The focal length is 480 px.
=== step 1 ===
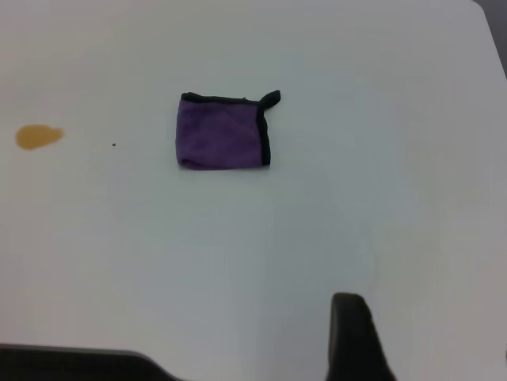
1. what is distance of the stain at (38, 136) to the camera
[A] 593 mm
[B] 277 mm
[A]
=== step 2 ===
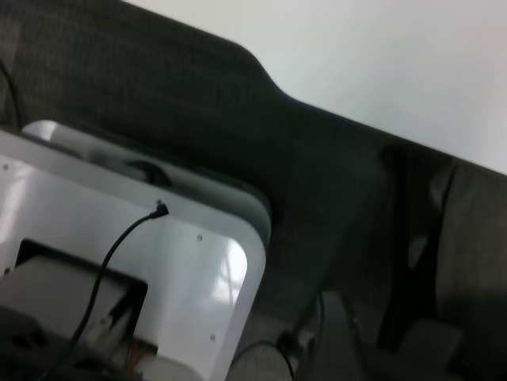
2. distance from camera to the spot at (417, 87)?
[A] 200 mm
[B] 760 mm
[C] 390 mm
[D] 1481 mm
[C]
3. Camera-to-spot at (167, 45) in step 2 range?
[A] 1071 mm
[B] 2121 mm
[A]
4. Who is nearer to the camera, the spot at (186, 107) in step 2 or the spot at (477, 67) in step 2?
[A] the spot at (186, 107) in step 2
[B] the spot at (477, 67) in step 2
[B]
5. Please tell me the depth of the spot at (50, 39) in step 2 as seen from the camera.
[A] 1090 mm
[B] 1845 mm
[A]
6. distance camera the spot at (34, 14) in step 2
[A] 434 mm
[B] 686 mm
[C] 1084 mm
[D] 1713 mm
[C]
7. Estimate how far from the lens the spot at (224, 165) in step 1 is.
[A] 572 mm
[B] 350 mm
[A]
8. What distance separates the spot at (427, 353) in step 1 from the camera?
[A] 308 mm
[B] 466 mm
[B]
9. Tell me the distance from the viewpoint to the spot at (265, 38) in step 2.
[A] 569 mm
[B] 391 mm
[B]
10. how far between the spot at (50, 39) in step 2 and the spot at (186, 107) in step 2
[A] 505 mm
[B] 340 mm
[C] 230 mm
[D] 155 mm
[B]
